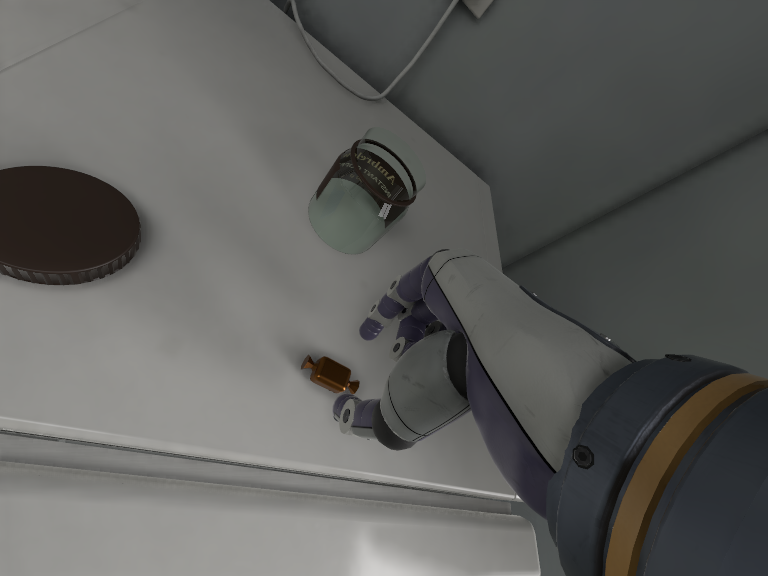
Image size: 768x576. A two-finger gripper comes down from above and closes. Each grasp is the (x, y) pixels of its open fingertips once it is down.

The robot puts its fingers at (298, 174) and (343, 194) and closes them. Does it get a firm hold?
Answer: Yes

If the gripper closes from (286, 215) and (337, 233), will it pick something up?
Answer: No

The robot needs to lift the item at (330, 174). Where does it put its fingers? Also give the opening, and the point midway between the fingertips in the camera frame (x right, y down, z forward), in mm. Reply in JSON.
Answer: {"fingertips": [[308, 179], [335, 192]], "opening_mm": 25, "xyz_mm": [-54, -88, 256]}

